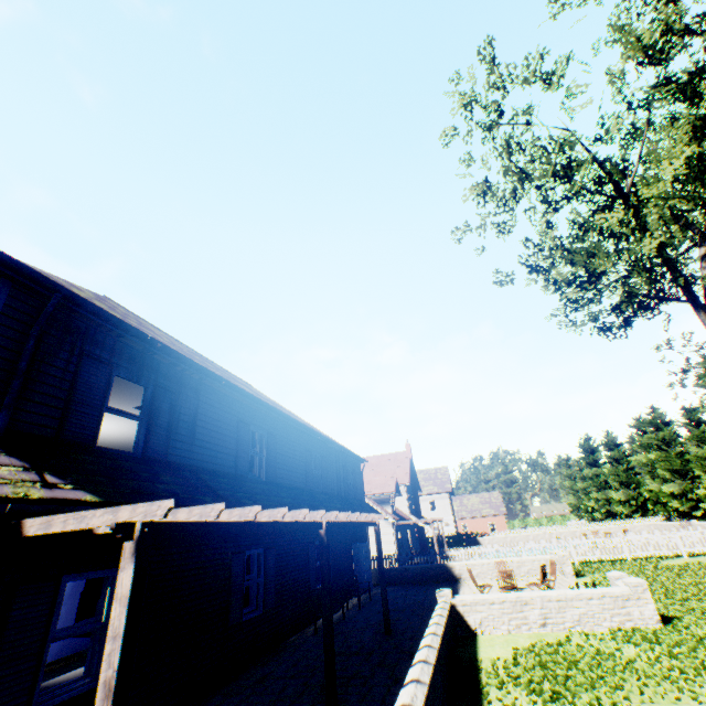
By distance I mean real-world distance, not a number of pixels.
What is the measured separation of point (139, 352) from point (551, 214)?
46.4ft

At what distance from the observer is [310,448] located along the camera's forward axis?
615 inches

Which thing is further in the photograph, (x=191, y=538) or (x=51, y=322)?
(x=191, y=538)

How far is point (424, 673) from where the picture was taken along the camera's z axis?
5227 mm

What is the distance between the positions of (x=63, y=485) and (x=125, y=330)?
3274mm

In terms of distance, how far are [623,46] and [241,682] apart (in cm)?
2261

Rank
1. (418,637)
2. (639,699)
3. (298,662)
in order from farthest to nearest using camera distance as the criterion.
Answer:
(418,637) > (298,662) > (639,699)

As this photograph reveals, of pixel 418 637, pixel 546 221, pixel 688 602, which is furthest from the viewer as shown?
pixel 546 221

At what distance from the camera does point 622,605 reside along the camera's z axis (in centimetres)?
916

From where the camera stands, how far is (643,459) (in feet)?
135

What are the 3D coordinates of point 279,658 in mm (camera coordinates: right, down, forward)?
(-1921, 7986, 9242)

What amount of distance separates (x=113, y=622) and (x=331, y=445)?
15.1 m

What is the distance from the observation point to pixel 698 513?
108 ft

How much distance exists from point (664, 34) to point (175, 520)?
1905 centimetres

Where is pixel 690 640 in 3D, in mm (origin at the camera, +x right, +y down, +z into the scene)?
(7343, 6261, 7691)

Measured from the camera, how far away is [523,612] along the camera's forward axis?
31.8ft

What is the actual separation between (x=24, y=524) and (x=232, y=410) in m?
6.80

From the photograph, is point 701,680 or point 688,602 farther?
point 688,602

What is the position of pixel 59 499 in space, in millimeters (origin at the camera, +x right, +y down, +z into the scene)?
(-3699, 1839, 4441)

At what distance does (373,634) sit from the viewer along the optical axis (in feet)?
34.3

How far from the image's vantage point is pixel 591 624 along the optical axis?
9.18m

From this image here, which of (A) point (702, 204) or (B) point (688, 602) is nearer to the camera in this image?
(B) point (688, 602)

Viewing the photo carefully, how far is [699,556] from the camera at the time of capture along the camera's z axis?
18.9 m
